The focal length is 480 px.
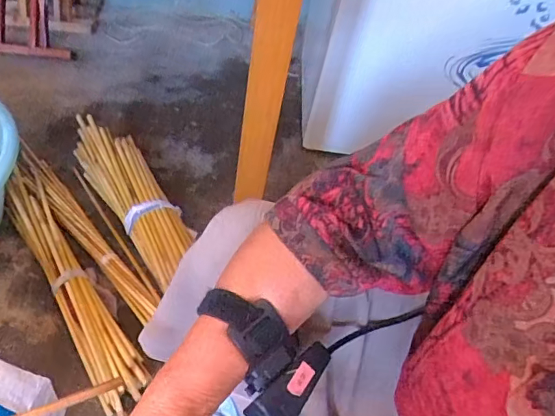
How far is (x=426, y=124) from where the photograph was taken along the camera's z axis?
289mm

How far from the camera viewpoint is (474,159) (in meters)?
0.263

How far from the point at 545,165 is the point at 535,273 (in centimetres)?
5.2

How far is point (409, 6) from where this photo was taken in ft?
2.796

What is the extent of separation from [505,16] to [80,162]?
0.814m

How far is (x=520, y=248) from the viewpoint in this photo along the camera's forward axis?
0.245 meters

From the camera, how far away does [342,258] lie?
0.345 m

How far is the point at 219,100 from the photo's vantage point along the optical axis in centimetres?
117.1

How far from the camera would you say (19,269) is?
805mm

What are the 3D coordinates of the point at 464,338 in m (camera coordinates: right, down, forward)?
(0.098, 0.070, 0.273)

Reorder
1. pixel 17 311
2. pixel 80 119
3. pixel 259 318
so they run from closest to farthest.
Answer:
pixel 259 318, pixel 17 311, pixel 80 119

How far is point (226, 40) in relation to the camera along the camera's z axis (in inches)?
52.83

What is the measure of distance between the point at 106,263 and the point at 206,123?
1.473 ft

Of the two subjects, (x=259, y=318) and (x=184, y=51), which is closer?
(x=259, y=318)

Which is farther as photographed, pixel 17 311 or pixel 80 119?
pixel 80 119

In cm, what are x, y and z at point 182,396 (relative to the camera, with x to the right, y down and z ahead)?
(-6.0, 11.7, 28.8)

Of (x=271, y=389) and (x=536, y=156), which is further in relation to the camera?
(x=271, y=389)

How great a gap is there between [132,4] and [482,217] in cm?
148.9

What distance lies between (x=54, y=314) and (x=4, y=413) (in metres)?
0.334

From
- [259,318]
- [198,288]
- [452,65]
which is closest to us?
[259,318]

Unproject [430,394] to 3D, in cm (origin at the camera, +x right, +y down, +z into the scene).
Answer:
(8.8, 11.1, 29.9)

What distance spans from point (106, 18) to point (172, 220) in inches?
32.73

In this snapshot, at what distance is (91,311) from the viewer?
0.731 meters
